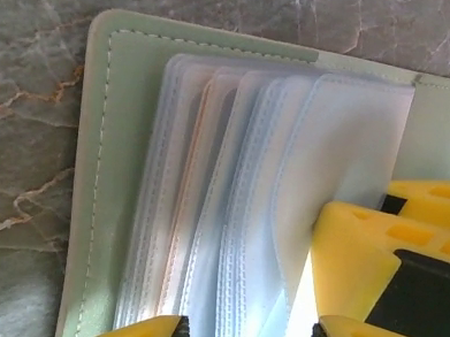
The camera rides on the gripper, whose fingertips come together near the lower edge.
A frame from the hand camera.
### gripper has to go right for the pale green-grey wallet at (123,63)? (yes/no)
No.

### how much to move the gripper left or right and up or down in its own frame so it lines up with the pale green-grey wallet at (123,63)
Left by 2.5 cm, up by 5.2 cm.

